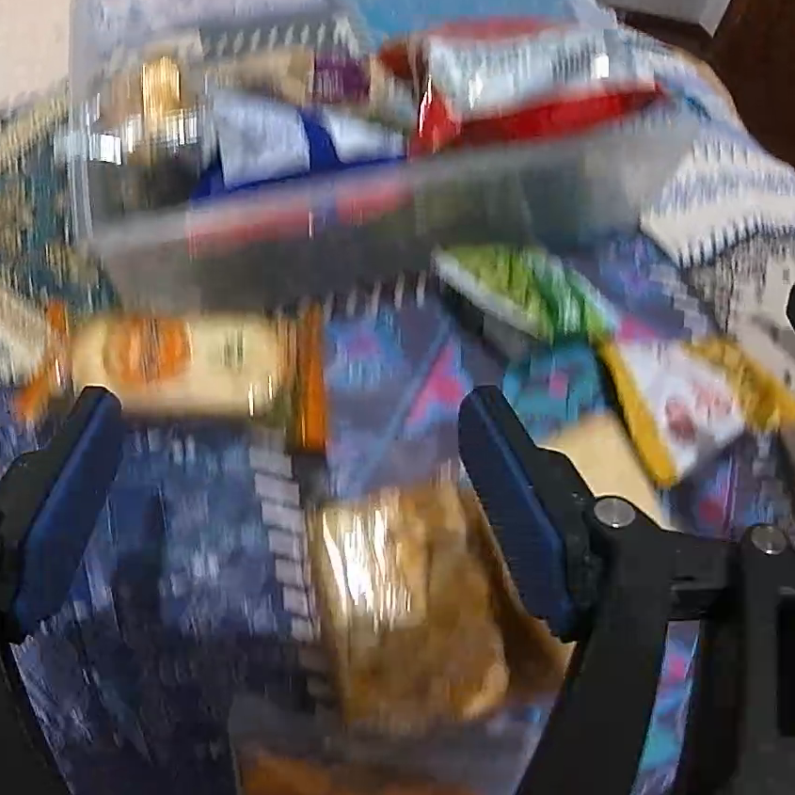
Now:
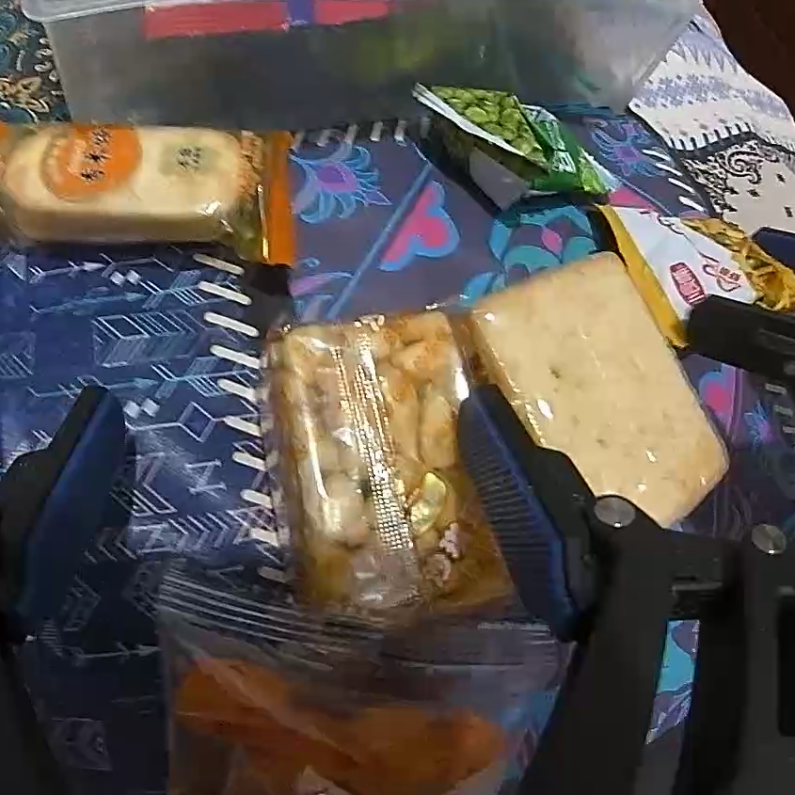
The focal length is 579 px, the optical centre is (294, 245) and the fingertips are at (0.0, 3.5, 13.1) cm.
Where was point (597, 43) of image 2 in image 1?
[603, 184]
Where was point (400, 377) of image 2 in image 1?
[412, 542]
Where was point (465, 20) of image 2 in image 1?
[477, 186]
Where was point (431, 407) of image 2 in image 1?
[437, 565]
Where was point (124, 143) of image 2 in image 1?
[174, 339]
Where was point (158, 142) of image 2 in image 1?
[204, 340]
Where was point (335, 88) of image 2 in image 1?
[359, 257]
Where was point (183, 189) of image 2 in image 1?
[229, 383]
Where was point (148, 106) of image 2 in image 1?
[192, 296]
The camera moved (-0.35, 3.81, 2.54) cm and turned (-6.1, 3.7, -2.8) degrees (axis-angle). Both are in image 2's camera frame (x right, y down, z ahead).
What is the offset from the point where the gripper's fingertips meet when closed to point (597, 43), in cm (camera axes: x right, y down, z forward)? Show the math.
In image 1: (603, 184)
Lens distortion: too large to triangulate
Depth ≈ 20.1 cm
Right of the camera ≈ 12.3 cm
Down from the camera ≈ -8.2 cm
From the fingertips = (right, down, depth) − fingertips = (12.3, -8.2, 20.1) − (0.0, 3.5, 13.1) = (12.3, -11.7, 7.0) cm
Between the fingers? no
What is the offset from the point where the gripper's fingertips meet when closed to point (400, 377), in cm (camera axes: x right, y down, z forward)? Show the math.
In image 1: (412, 542)
Lens distortion: too large to triangulate
Depth ≈ 12.3 cm
Right of the camera = (x − centre x) × depth ÷ focal length = (400 − 294) × 12.3 ÷ 579 = 2.3 cm
Down from the camera = (y − centre y) × depth ÷ focal length = (377 − 245) × 12.3 ÷ 579 = 2.8 cm
From the fingertips = (right, down, depth) − fingertips = (2.3, 2.8, 12.3) − (0.0, 3.5, 13.1) = (2.3, -0.7, -0.8) cm
Between the fingers? maybe
